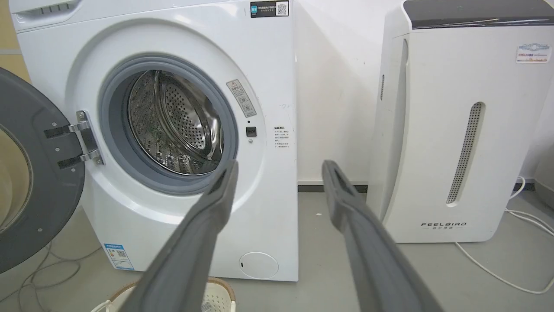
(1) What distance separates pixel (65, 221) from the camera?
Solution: 49.1 cm.
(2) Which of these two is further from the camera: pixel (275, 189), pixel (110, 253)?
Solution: Pixel (110, 253).
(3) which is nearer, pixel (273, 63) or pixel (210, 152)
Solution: Pixel (273, 63).
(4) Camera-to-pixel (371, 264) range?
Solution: 6.4 cm.
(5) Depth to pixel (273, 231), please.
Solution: 54.7 cm.
